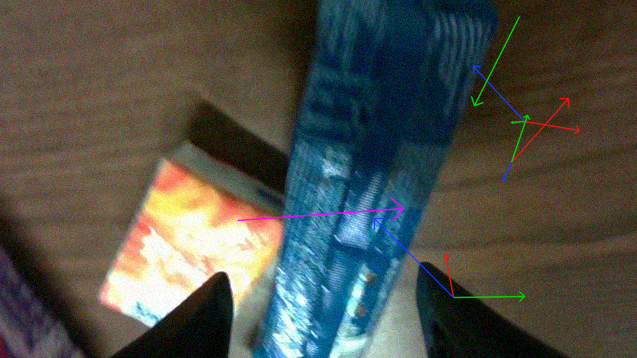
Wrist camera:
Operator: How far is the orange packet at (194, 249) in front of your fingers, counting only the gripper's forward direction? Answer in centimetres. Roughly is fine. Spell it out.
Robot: three centimetres
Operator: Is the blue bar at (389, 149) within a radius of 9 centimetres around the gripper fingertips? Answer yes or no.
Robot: yes
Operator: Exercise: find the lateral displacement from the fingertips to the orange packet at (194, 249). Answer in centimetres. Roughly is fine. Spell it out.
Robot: left five centimetres
